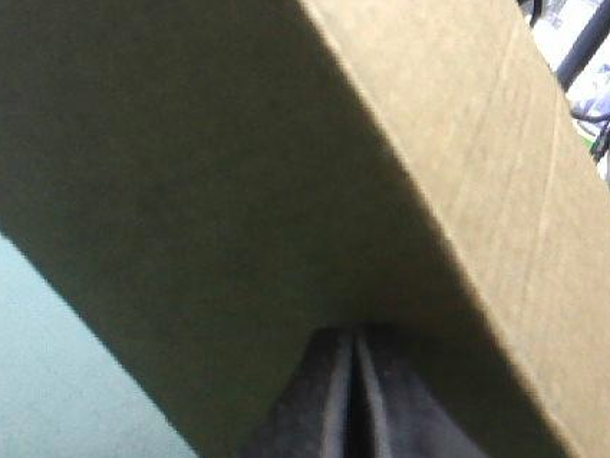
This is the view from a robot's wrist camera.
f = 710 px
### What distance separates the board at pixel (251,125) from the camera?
0.106 meters.

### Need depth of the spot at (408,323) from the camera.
0.117 meters.

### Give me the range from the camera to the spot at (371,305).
0.117 meters.

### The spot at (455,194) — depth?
0.116 meters.

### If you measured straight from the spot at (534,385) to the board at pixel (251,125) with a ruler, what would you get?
0.063 meters.

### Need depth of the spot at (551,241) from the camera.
0.157 meters.

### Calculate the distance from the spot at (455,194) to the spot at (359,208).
0.019 meters.

